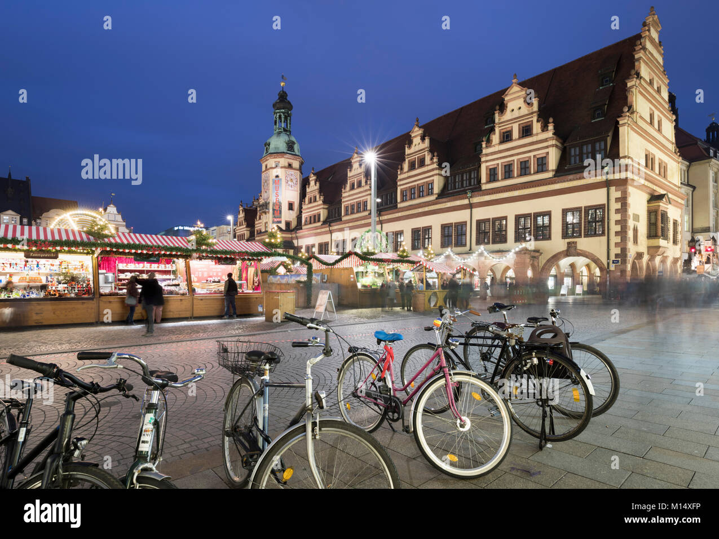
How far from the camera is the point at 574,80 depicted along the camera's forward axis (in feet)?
108

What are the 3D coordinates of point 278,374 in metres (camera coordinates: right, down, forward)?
(-1.36, 1.75, 6.88)

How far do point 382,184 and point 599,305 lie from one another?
28.9 m

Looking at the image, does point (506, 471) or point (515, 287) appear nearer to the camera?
point (506, 471)

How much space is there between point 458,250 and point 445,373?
33.4 m

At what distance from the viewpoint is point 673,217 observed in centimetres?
3204

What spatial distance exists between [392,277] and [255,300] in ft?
37.9

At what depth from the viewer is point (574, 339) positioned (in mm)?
10023

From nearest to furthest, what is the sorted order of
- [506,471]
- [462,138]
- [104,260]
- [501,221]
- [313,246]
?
[506,471] → [104,260] → [501,221] → [462,138] → [313,246]

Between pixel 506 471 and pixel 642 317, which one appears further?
pixel 642 317

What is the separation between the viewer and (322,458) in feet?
7.77

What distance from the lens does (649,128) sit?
95.7 feet

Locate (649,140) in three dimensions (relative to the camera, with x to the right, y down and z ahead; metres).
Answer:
(20.68, -9.19, 29.16)

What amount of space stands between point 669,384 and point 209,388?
670 centimetres

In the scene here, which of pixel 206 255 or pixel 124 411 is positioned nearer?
pixel 124 411

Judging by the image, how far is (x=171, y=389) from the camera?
590 centimetres

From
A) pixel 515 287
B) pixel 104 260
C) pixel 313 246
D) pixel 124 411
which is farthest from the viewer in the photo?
pixel 313 246

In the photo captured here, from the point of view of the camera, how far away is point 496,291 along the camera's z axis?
88.5 ft

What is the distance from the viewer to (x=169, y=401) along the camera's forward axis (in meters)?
5.43

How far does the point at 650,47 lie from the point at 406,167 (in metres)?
20.8

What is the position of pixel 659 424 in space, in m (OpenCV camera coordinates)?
(3.20, 1.66, 4.36)

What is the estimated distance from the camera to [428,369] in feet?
13.6

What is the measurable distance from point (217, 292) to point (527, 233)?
932 inches
